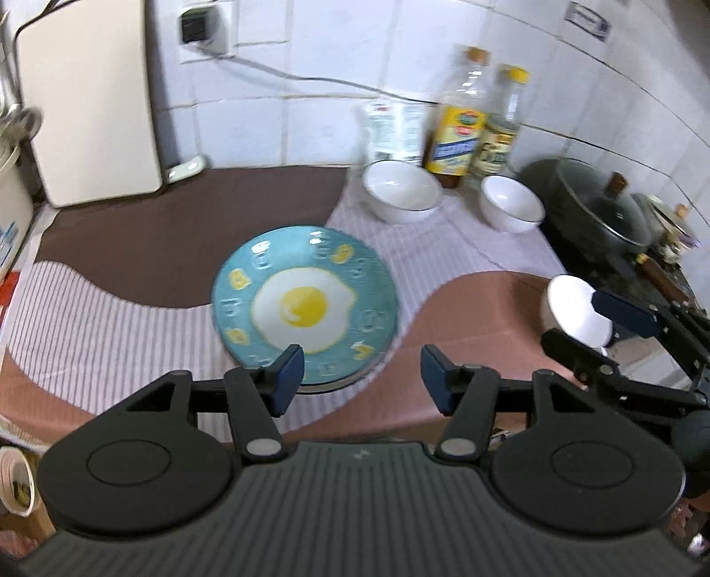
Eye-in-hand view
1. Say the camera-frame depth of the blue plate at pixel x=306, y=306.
about 0.365 m
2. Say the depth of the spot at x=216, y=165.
about 0.536 m
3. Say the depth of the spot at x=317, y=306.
about 0.368 m
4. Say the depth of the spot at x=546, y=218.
about 0.563 m
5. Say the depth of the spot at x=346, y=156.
about 0.578 m
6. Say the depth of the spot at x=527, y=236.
about 0.540 m
